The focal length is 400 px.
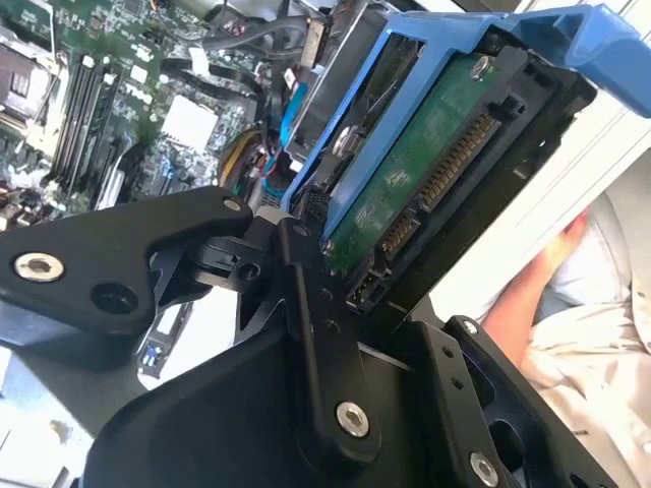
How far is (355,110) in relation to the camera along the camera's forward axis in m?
0.159

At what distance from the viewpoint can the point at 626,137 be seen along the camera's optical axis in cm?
44.4

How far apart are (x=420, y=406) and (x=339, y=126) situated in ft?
0.387

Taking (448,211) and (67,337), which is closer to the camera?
(67,337)

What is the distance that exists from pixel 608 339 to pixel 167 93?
82.6cm

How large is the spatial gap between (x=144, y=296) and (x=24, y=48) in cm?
42.6

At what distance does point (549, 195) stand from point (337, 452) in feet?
1.666

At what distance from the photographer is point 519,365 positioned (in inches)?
29.49

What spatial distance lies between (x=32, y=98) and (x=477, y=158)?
46.0cm

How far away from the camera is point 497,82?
0.279ft

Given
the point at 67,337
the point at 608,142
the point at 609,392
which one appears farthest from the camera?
the point at 609,392

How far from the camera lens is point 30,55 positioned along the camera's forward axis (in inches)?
14.44

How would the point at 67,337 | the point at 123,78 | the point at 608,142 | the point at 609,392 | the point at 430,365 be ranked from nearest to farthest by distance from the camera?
the point at 67,337 → the point at 430,365 → the point at 123,78 → the point at 608,142 → the point at 609,392

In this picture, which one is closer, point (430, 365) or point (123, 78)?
point (430, 365)

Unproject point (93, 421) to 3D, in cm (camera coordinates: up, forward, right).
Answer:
(-2.6, 5.9, -3.4)

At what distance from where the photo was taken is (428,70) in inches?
4.32

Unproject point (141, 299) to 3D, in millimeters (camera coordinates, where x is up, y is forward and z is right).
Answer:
(-10, 68, -31)

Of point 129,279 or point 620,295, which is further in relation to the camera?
point 620,295

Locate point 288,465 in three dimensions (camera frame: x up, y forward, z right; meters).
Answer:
(-0.034, 0.060, -0.006)

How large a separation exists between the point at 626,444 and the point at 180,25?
0.874 m

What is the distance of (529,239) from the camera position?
1.685 feet

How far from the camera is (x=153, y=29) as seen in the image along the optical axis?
364mm

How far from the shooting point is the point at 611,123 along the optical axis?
434 mm
